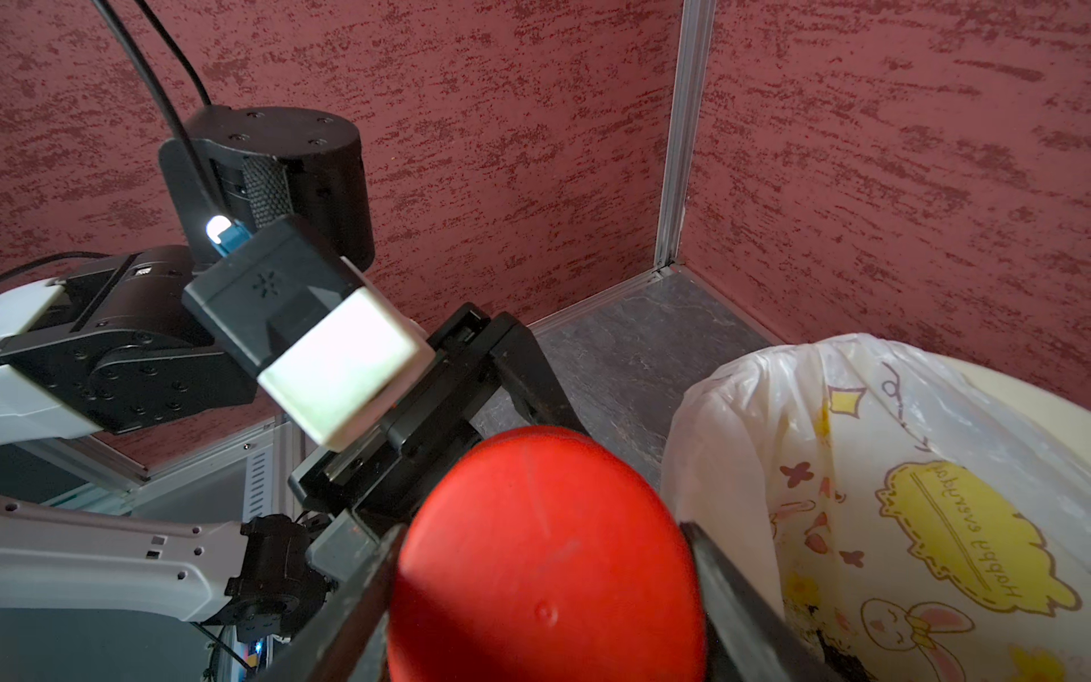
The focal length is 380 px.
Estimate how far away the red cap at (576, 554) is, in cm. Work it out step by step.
Actual size ≈ 6.0 cm
Opposite edges: (400, 554), (689, 554)
Size in the image = 689 - 400 = 289 px
Distance from the camera = focal length × actual size / size in the image = 380 × 6.0 / 289 = 7.9 cm
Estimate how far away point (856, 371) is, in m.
0.252
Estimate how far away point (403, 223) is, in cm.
55.9
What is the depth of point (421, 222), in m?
0.570
